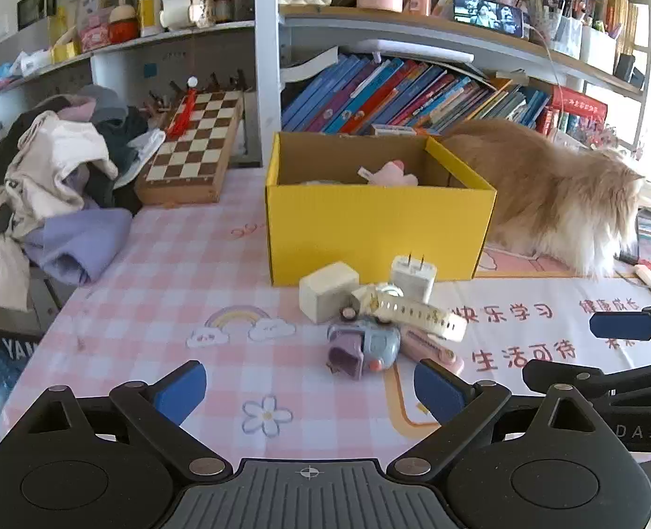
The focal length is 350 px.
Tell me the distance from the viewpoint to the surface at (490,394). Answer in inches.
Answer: Around 3.4 in.
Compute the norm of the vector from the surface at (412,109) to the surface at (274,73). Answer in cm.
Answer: Around 30.9 cm.
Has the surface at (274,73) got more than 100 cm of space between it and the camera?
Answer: No.
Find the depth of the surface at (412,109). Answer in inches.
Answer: Around 27.5 in.
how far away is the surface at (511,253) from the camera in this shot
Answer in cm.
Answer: Around 45.9 cm.
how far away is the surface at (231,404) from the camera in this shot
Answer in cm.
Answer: Around 25.9 cm.
